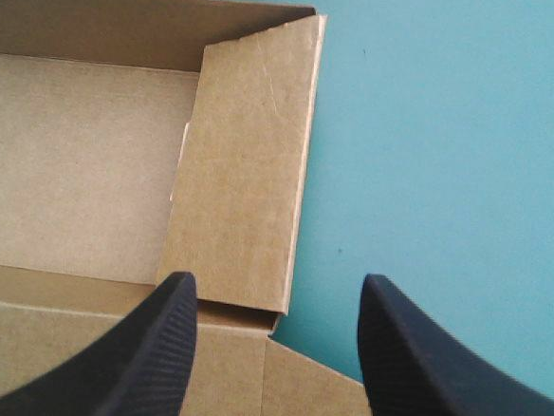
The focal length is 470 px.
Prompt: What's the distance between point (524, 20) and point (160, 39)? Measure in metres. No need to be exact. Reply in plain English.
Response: The distance separating point (524, 20) and point (160, 39) is roughly 0.30 m.

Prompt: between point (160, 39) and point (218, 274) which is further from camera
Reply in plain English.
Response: Looking at point (160, 39) and point (218, 274), the one further back is point (160, 39).

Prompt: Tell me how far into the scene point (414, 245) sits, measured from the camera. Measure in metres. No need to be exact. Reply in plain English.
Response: The camera sees point (414, 245) at a depth of 0.36 m.

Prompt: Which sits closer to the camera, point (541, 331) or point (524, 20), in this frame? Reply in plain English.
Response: When point (541, 331) and point (524, 20) are compared by distance to the camera, the closer is point (541, 331).

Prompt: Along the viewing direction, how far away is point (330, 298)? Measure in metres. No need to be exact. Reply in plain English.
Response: The image puts point (330, 298) at a depth of 0.35 m.

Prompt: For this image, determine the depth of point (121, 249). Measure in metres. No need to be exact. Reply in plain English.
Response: The range from the camera to point (121, 249) is 0.35 m.

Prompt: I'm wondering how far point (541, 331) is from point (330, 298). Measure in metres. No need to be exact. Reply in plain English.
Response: Straight-line distance, point (330, 298) to point (541, 331): 0.15 m.

